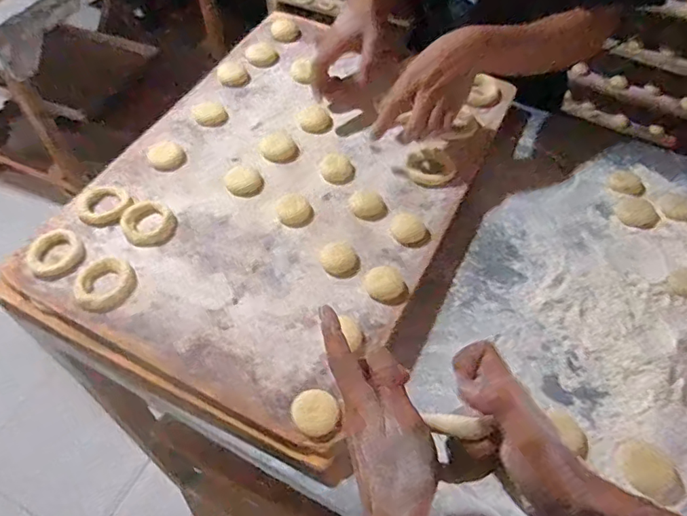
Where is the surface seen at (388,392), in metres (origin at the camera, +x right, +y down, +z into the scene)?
(0.031, 0.092, 0.356)

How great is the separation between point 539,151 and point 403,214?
262 millimetres

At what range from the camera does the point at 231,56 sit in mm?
805

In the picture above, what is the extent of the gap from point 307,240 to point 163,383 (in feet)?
0.716

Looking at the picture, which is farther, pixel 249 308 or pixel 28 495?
pixel 28 495

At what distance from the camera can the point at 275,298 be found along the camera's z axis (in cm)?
55.8

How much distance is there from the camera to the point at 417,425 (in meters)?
0.345

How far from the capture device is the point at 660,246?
63.5 cm

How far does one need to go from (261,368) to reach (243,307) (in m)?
0.073

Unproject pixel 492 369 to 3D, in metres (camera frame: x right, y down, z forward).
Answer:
(0.102, 0.076, 0.356)

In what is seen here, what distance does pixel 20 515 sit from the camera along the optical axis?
129.3cm

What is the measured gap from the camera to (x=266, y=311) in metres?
0.549

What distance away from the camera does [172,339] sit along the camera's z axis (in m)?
0.527

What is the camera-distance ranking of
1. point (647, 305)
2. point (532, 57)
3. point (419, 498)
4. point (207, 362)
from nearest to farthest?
point (419, 498)
point (207, 362)
point (647, 305)
point (532, 57)

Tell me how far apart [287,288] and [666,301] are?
16.74 inches

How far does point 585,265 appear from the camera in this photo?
2.064 feet

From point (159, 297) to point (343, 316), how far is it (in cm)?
19.9

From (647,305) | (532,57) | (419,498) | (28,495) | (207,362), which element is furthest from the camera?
(28,495)

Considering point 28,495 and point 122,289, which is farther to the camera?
point 28,495

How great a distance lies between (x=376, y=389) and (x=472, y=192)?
0.380 meters

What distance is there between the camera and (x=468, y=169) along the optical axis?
26.35 inches

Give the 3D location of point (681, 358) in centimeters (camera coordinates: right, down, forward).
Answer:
(35.4, 10.5, 54.2)

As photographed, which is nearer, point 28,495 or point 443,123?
point 443,123
